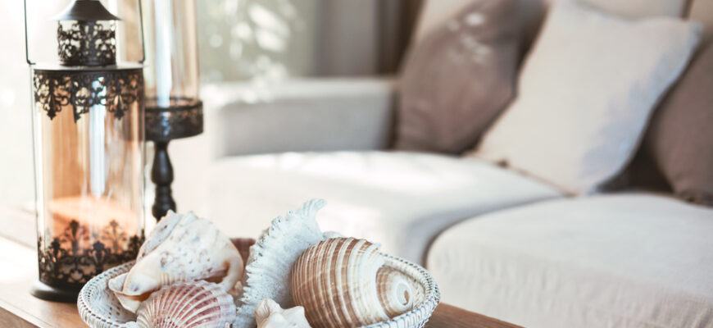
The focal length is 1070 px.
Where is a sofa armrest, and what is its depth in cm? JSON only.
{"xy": [302, 116], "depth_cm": 210.5}
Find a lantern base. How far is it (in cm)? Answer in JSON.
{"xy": [53, 293], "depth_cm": 117.9}
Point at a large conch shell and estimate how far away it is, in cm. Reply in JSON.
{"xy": [179, 260], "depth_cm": 107.1}
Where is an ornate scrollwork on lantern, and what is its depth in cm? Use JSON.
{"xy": [87, 90], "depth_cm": 117.4}
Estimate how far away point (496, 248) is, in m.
1.442
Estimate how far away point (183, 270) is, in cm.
107.1
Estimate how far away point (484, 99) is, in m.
2.018
